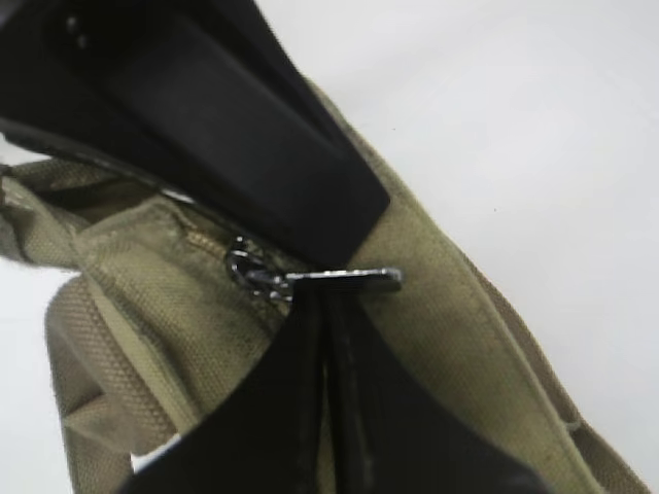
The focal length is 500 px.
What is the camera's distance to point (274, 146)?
10.8 centimetres

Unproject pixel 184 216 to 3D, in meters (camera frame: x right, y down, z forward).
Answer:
(-0.036, -0.003, 0.124)

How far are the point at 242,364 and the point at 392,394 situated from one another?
0.057m

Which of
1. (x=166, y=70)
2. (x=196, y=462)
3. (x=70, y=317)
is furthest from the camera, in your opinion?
(x=70, y=317)

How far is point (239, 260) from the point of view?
0.120 meters

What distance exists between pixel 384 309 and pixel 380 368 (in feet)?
0.125

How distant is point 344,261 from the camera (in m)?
0.123

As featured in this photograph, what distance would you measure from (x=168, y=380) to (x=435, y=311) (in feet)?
0.213

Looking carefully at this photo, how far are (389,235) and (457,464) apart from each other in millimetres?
74

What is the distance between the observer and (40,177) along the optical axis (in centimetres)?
13.2

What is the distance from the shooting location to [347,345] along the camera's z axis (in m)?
0.092

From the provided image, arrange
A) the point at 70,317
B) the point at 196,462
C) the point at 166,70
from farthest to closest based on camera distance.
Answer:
the point at 70,317 → the point at 166,70 → the point at 196,462

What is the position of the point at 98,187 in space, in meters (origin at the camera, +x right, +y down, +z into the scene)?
(-0.063, -0.011, 0.137)

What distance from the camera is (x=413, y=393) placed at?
7.7 cm

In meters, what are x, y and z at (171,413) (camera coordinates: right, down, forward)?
(-0.038, 0.044, 0.120)

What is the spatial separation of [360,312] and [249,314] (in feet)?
0.109

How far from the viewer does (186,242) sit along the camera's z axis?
0.124 meters

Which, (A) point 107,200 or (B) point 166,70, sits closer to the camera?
(B) point 166,70

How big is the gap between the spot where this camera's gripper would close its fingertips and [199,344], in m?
0.031

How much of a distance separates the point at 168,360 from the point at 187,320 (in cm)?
1.0

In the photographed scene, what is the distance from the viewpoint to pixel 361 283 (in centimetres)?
11.5

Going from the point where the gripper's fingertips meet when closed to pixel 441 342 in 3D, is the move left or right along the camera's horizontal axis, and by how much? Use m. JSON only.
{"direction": "right", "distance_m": 0.027}

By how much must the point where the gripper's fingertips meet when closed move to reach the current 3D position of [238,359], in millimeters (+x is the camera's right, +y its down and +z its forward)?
(-22, 7, 2)

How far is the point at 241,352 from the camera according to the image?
0.124 metres

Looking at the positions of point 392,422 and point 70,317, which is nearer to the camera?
point 392,422
